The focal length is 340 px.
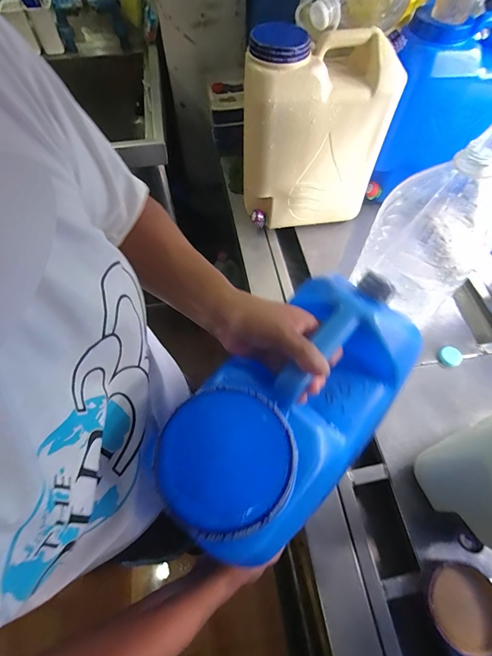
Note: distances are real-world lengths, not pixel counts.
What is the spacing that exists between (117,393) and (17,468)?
0.398 feet

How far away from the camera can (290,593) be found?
40.89 inches

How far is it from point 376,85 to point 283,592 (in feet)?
4.459

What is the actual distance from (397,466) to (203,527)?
1.740 ft

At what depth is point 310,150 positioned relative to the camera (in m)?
0.743

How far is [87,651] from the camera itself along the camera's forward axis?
319 mm

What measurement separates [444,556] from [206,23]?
1370 millimetres

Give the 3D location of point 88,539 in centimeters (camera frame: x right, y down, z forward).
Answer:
(-14.4, 19.3, 30.6)

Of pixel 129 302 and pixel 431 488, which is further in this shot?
pixel 431 488

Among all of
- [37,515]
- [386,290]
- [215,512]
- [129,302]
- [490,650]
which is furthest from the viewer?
[490,650]

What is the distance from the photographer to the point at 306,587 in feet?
3.342

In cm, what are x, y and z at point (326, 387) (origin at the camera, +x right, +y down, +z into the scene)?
(8.6, 6.3, 35.7)

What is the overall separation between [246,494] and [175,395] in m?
0.189

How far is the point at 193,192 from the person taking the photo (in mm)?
1311

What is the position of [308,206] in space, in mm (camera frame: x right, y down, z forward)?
(161, -315, 866)

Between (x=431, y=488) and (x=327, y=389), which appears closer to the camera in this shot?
(x=327, y=389)

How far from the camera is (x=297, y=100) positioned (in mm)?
653

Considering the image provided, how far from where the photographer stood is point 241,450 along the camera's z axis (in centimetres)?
27.9

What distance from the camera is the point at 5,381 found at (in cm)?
18.4

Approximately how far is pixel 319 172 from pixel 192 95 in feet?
1.804

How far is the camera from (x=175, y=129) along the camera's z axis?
46.93 inches

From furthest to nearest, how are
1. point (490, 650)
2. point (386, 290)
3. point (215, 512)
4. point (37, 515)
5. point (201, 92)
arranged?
1. point (201, 92)
2. point (490, 650)
3. point (386, 290)
4. point (215, 512)
5. point (37, 515)

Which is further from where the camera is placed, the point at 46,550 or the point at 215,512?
the point at 215,512
